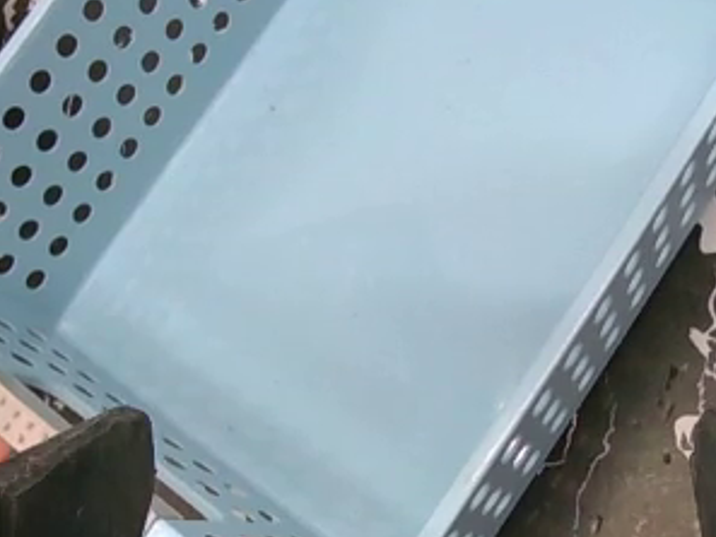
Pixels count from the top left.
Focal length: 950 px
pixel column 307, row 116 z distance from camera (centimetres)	36.9
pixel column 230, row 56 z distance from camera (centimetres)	38.3
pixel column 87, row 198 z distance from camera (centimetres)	36.1
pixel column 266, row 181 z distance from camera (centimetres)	36.7
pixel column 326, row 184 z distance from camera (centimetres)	35.6
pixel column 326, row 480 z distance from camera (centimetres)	31.7
